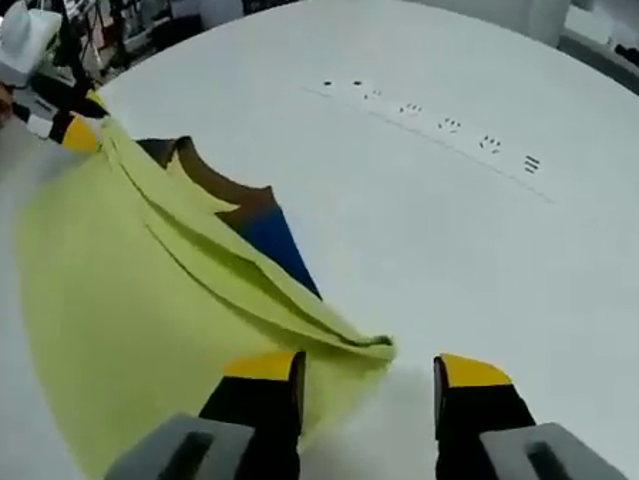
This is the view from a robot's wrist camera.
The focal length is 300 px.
<question>Let me know the depth of the spot at pixel [231, 77].</question>
<answer>34.0 cm</answer>
<question>Find the depth of the spot at pixel [511, 242].</question>
<answer>16.7 cm</answer>
<question>How much more depth does the spot at pixel [569, 163] have than the spot at pixel [392, 378]?</question>
<answer>7.4 cm</answer>
<question>Need depth of the spot at pixel [241, 279] from the camera.</question>
<answer>16.5 cm</answer>
<question>Which of the spot at pixel [305, 23] and the spot at pixel [145, 416] is the camera farther from?</question>
<answer>The spot at pixel [305, 23]</answer>
<question>Length of the straight line joining the spot at pixel [511, 242] and the spot at pixel [145, 416]?</question>
<answer>24.4 cm</answer>
<question>Kindly provide the distance between the spot at pixel [305, 23] and the spot at pixel [231, 77].</question>
<answer>27.1 cm</answer>
<question>How far off is the spot at pixel [241, 279] from the spot at pixel [392, 378]?</question>
<answer>9.5 cm</answer>
